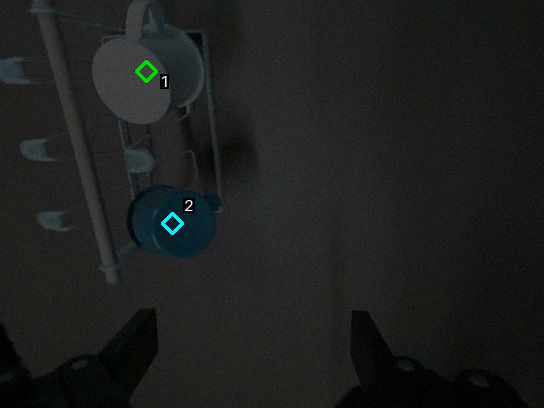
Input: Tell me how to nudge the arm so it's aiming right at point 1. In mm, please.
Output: 91 mm to the left, 142 mm up.
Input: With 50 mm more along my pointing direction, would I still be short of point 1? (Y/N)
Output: Y.
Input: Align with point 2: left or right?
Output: Left.
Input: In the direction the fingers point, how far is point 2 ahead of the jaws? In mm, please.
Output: 142 mm.
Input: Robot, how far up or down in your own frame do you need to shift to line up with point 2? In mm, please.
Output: 20 mm up.
